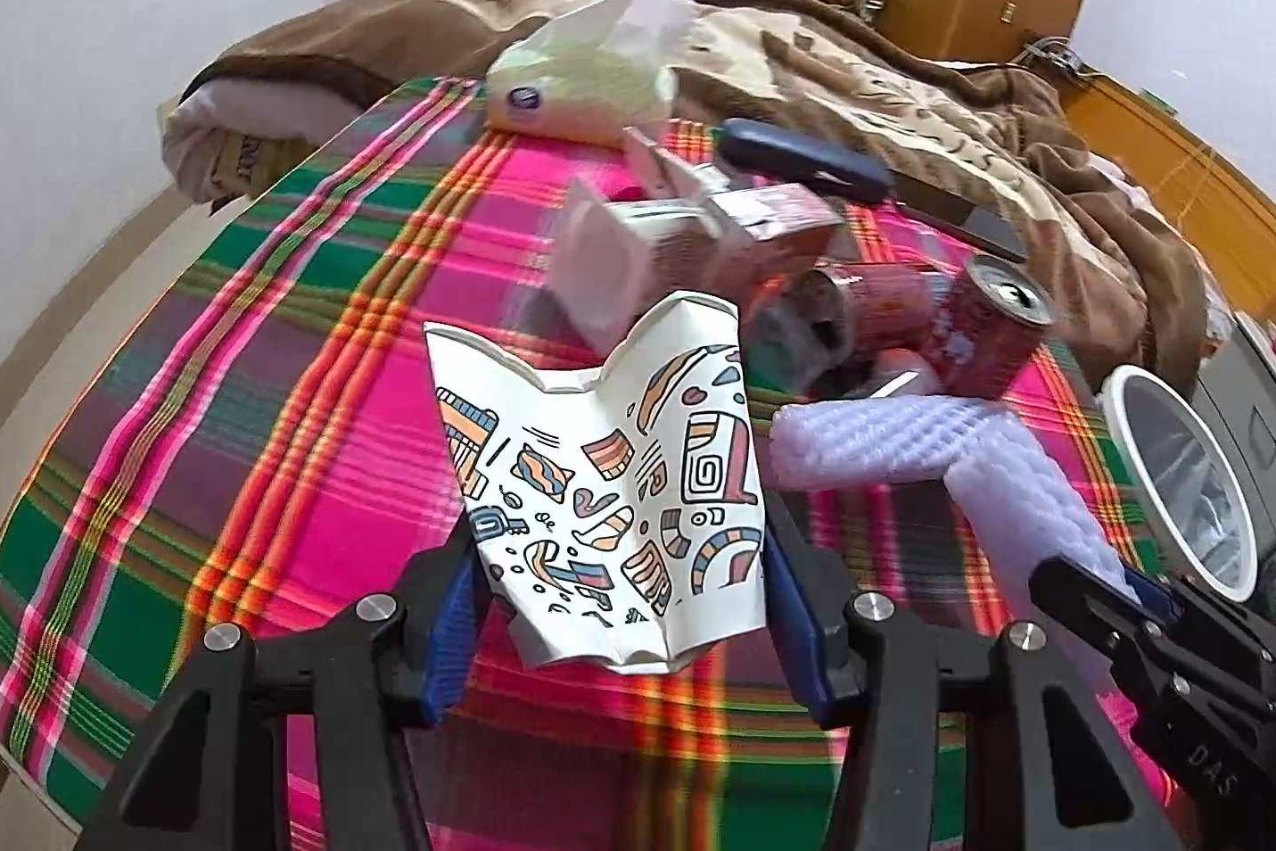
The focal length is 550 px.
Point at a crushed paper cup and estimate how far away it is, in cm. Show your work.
Position in the image: (608, 491)
Endpoints: (463, 509), (758, 467)
Size in pixels = √((758 - 463)² + (509 - 467)²) = 298 px
Real size ≈ 5.8 cm
Depth = focal length × real size / size in pixels = 550 × 5.8 / 298 = 10.7 cm
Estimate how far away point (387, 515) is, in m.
0.17
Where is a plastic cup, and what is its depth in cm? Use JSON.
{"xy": [608, 268], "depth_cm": 22.1}
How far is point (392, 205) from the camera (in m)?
0.29
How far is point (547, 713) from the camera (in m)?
0.13
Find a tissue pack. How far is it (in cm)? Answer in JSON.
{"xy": [581, 90], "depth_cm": 35.7}
